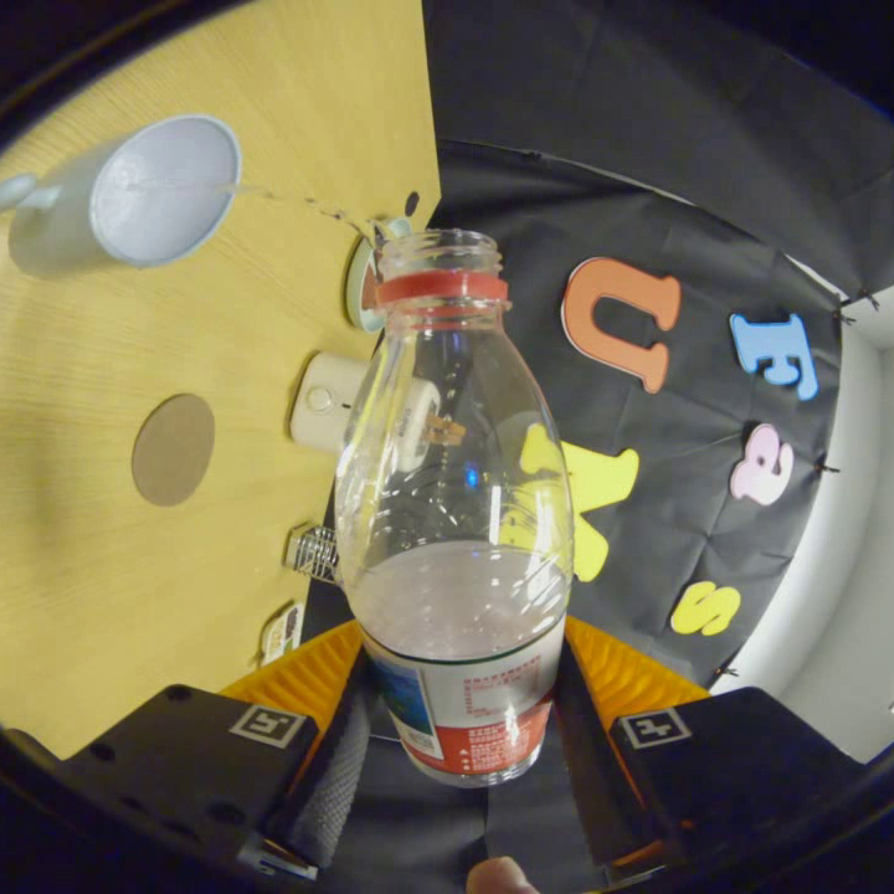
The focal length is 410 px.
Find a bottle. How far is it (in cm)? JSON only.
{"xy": [453, 497], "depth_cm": 8.7}
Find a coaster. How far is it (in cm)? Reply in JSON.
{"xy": [173, 447], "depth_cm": 26.7}
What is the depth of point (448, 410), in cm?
8.9
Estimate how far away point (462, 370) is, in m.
0.090
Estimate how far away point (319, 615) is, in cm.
83.8
